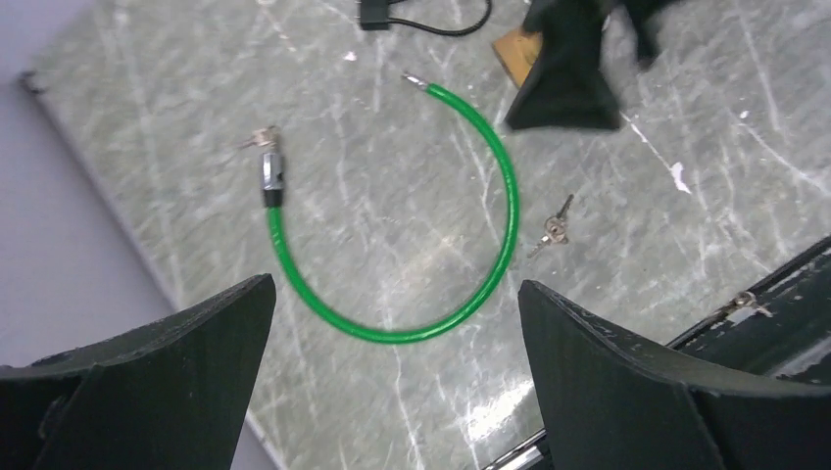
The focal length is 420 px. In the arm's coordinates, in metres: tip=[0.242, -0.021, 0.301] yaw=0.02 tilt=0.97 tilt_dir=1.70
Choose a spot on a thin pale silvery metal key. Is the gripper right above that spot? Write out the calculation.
Thin pale silvery metal key: at (555, 222)
Where the gripper would land: (454, 275)
Gap right in the image ≈ 0.101 m
Gap up in the image ≈ 0.054 m
Image right, in the arm's axes = (cos(yaw), sin(yaw)) = (cos(0.02), sin(0.02)) = (1.000, 0.020)
Image up, in the arm's axes = (-sin(yaw), cos(yaw)) = (-0.020, 1.000)
Move = gap right × image right + gap up × image up = 0.101 × (1.000, 0.020) + 0.054 × (-0.020, 1.000) = (0.100, 0.056) m
New position = tip + move = (0.242, -0.021) + (0.100, 0.056) = (0.342, 0.035) m
Distance to move = √(0.100² + 0.056²) = 0.115 m
Lined up (within 0.02 m)? 0.115 ≥ 0.02, so no
